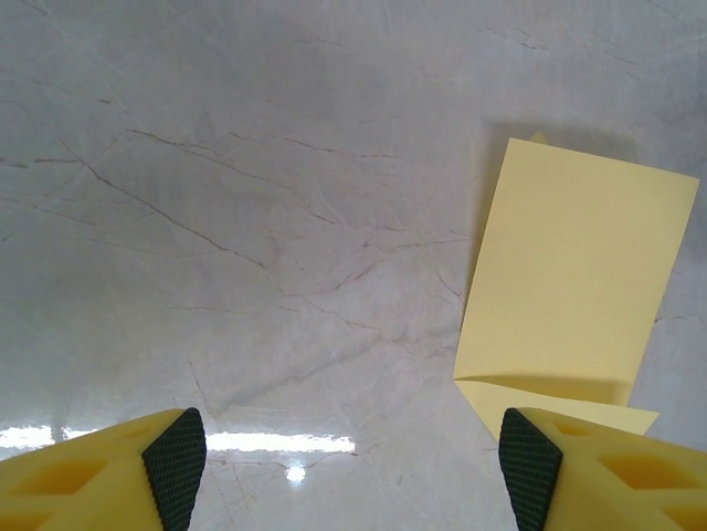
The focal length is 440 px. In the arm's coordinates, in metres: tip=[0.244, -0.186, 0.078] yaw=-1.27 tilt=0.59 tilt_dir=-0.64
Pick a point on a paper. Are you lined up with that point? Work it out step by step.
Paper: pixel (582, 237)
Where the gripper would land: (262, 353)
Gap right in the image ≈ 0.135 m
Gap up in the image ≈ 0.036 m
Image right, in the arm's axes = (cos(yaw), sin(yaw)) = (cos(-1.27), sin(-1.27)) = (0.296, -0.955)
Image up, in the arm's axes = (-sin(yaw), cos(yaw)) = (0.955, 0.296)
Move = gap right × image right + gap up × image up = 0.135 × (0.296, -0.955) + 0.036 × (0.955, 0.296) = (0.074, -0.118) m
Goal = tip + move = (0.244, -0.186) + (0.074, -0.118) = (0.318, -0.304) m
Distance to move = √(0.074² + (-0.118)²) = 0.139 m
Lined up (within 0.02 m)? 0.139 ≥ 0.02, so no
